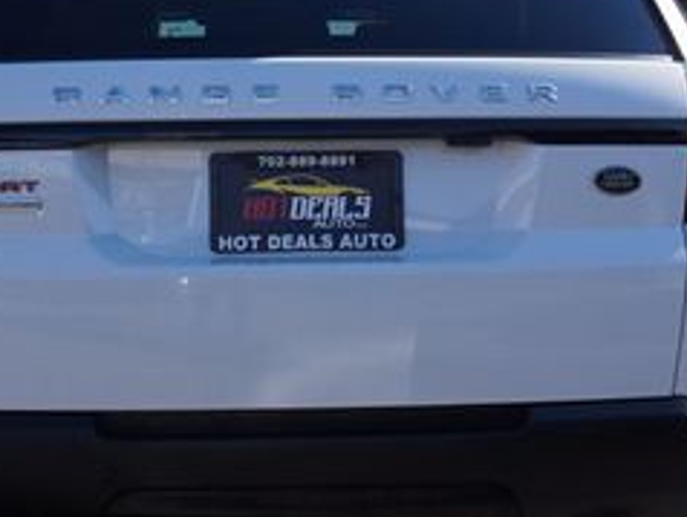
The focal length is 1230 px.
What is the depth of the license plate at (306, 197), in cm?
198.0
